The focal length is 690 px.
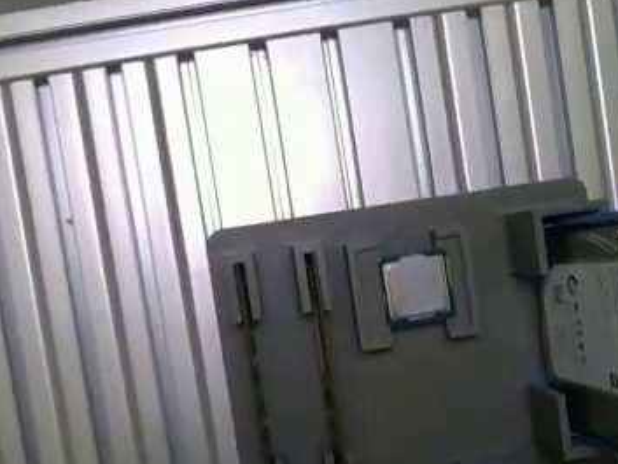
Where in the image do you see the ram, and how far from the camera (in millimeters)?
(258,382), 362 millimeters

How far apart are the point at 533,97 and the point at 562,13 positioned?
0.156ft

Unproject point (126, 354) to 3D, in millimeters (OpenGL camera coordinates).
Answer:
(-99, -67, -367)

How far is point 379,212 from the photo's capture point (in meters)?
0.376

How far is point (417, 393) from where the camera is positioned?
37.1 centimetres

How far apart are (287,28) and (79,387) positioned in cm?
22.4

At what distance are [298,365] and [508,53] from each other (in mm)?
203

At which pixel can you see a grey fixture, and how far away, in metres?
(391, 421), 0.369 metres

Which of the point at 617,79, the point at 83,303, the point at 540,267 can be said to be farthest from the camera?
the point at 617,79

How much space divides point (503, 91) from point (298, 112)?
0.111 metres

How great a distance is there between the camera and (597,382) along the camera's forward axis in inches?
12.73

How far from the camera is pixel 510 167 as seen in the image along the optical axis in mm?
390

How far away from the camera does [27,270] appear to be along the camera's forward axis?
364mm

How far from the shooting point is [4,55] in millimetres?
369

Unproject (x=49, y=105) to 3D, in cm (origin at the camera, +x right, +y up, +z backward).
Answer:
(-14.1, 6.8, -37.3)

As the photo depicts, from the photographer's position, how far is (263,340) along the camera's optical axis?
36.5 cm

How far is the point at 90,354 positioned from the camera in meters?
0.366

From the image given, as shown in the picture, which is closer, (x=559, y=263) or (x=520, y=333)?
(x=559, y=263)

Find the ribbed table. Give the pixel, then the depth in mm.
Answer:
(4, 331), 361 mm

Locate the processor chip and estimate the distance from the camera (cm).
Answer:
(414, 289), 36.3 cm

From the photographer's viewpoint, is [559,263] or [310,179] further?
[310,179]
